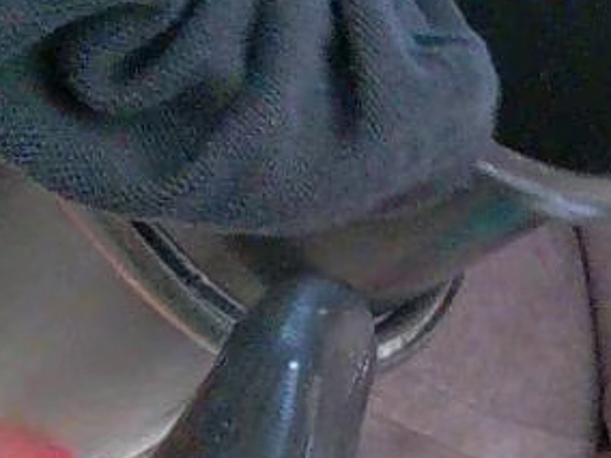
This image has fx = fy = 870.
Distance of point (526, 426) from the lens? Use mm.
746 millimetres

Determine the distance from point (340, 20) to point (390, 267). Use mm.
83 millimetres

At what distance from the camera does point (209, 379) appear? Use mm.
74 millimetres

How distant is point (526, 426) from point (175, 254)? Use mm.
600 millimetres

If I'm looking through this camera, how far away is point (244, 229)? Use mm.
166 millimetres

Please tell me the depth of point (340, 20) as seen from the camera. Use mm.
169 millimetres

Give me the range from the camera to point (134, 3). Use mm.
142 millimetres

